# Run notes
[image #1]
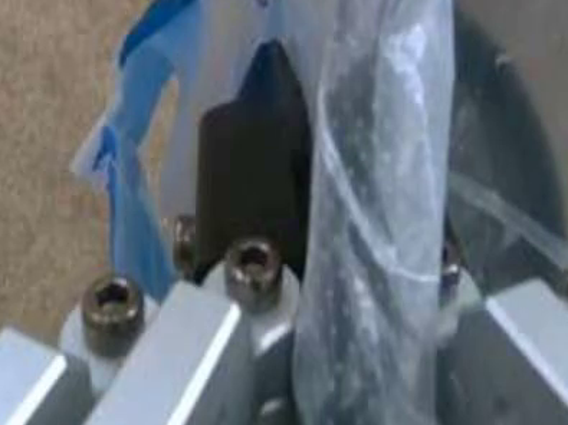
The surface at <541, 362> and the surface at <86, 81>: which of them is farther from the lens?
the surface at <86, 81>
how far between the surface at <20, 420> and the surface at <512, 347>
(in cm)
about 5.7cm
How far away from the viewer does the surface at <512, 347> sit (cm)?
about 8.8cm
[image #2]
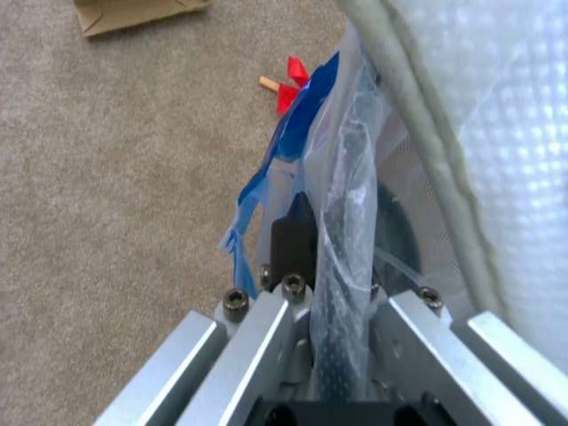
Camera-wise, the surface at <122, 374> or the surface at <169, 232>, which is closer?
the surface at <122, 374>
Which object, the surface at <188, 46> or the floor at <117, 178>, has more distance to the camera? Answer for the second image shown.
the surface at <188, 46>
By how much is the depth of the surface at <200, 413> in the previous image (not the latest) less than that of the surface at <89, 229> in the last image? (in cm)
30.0cm
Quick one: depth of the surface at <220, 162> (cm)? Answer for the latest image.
about 45.6cm
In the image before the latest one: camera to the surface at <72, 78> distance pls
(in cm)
about 41.0cm
